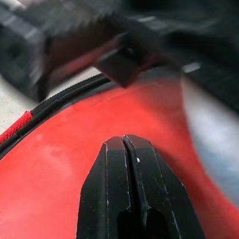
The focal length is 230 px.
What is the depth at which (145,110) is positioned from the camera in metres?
0.114

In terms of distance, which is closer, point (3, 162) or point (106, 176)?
point (106, 176)

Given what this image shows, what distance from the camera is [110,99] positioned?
0.120 meters

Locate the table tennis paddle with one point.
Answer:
(57, 197)

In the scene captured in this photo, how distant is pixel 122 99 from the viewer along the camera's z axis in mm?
119

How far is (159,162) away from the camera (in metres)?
0.075

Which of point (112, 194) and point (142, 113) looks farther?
point (142, 113)

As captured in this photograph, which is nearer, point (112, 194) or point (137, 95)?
point (112, 194)

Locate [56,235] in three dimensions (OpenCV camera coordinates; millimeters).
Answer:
(-26, 47, 92)

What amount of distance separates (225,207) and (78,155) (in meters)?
0.062

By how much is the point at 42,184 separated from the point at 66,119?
36 millimetres

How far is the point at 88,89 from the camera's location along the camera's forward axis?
12.8 centimetres

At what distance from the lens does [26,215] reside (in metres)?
0.096

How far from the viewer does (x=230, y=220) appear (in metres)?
0.080

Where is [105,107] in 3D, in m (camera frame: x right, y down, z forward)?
(-0.008, -0.006, 0.119)

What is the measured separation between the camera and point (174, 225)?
0.193 ft

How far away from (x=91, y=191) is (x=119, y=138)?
39mm

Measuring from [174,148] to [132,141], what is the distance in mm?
22
